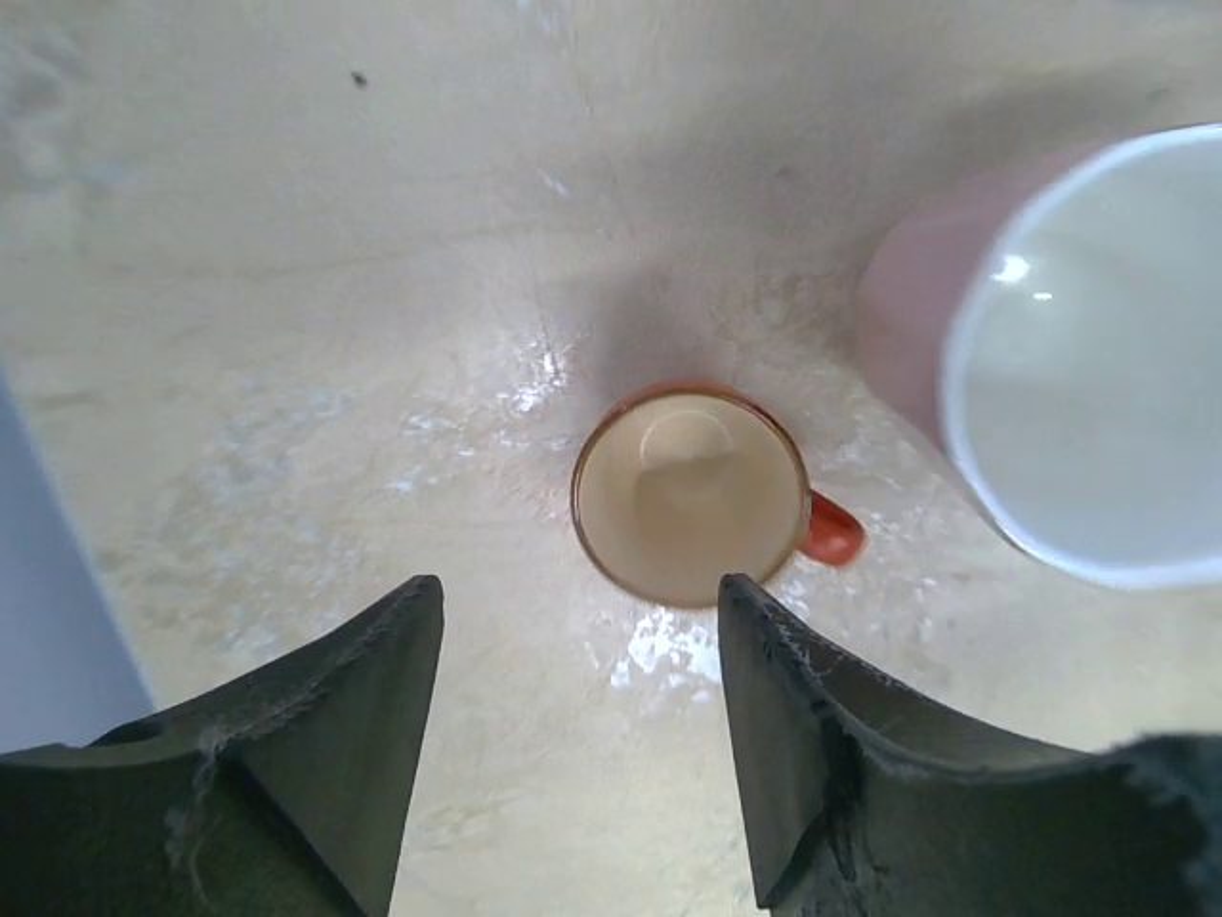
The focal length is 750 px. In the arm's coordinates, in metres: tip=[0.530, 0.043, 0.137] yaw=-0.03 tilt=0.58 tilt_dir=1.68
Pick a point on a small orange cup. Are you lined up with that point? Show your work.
Small orange cup: pixel (688, 493)
Going straight down, the gripper lands at: (609, 498)
Gap right in the picture ~ 0.022 m
Gap up in the picture ~ 0.003 m
Picture right, in the arm's axes = (cos(yaw), sin(yaw)) = (cos(-0.03), sin(-0.03)) = (1.000, -0.030)
Picture up, in the arm's axes = (-sin(yaw), cos(yaw)) = (0.030, 1.000)
Move = gap right * picture right + gap up * picture up = 0.022 * (1.000, -0.030) + 0.003 * (0.030, 1.000) = (0.022, 0.002) m
Goal = tip + move = (0.530, 0.043) + (0.022, 0.002) = (0.552, 0.045) m
Distance to move = sqrt(0.022**2 + 0.002**2) = 0.022 m
Lined up (within 0.02 m)? 0.022 >= 0.02, so no
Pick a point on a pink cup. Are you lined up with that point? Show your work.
Pink cup: pixel (1070, 363)
Going straight down, the gripper lands at: (609, 498)
Gap right in the picture ~ 0.134 m
Gap up in the picture ~ 0.036 m
Picture right, in the arm's axes = (cos(yaw), sin(yaw)) = (cos(-0.03), sin(-0.03)) = (1.000, -0.030)
Picture up, in the arm's axes = (-sin(yaw), cos(yaw)) = (0.030, 1.000)
Move = gap right * picture right + gap up * picture up = 0.134 * (1.000, -0.030) + 0.036 * (0.030, 1.000) = (0.135, 0.032) m
Goal = tip + move = (0.530, 0.043) + (0.135, 0.032) = (0.665, 0.075) m
Distance to move = sqrt(0.135**2 + 0.032**2) = 0.139 m
Lined up (within 0.02 m)? 0.139 >= 0.02, so no
